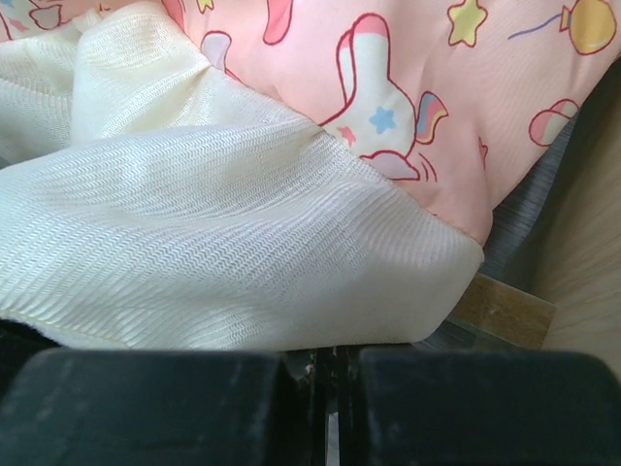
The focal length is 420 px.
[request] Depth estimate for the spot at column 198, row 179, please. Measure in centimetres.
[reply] 10.4 centimetres
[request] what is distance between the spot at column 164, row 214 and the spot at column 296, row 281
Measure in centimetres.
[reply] 3.6 centimetres
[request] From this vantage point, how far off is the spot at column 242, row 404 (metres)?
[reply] 0.033 metres
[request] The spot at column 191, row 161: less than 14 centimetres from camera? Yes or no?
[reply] yes
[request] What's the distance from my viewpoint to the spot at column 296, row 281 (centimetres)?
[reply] 9.9 centimetres
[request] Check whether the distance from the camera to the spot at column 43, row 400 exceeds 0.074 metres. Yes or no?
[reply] no
